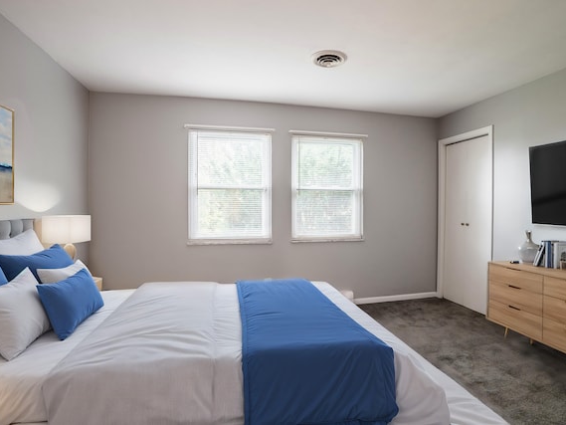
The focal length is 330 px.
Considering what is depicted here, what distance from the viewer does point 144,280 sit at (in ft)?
12.9

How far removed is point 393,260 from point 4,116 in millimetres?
4324

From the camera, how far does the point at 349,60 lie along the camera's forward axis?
2.91 meters

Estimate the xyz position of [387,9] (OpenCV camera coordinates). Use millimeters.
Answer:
(696, -1348, 2158)

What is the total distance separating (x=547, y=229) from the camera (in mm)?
3118

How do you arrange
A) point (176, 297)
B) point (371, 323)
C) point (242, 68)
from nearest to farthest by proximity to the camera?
point (371, 323) < point (176, 297) < point (242, 68)

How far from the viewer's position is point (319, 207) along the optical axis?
434cm

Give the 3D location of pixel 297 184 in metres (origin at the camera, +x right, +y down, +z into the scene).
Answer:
(0.20, -0.36, 4.25)

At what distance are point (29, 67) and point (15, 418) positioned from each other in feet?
8.43

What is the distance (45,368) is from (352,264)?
11.6ft

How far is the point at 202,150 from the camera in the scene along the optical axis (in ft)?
13.2

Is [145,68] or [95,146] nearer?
[145,68]

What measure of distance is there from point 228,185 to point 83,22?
2101 mm

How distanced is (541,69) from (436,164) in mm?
1792

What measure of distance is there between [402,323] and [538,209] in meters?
1.81

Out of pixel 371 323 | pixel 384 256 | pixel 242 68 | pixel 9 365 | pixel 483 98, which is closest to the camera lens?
pixel 9 365

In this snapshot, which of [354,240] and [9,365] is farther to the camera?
[354,240]

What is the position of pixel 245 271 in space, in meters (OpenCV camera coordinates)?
(-0.46, 0.73, 4.12)

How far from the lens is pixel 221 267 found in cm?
407

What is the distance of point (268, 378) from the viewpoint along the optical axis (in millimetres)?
1451

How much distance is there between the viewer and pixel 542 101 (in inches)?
125

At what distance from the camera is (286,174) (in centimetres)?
420

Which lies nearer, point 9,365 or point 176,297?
point 9,365
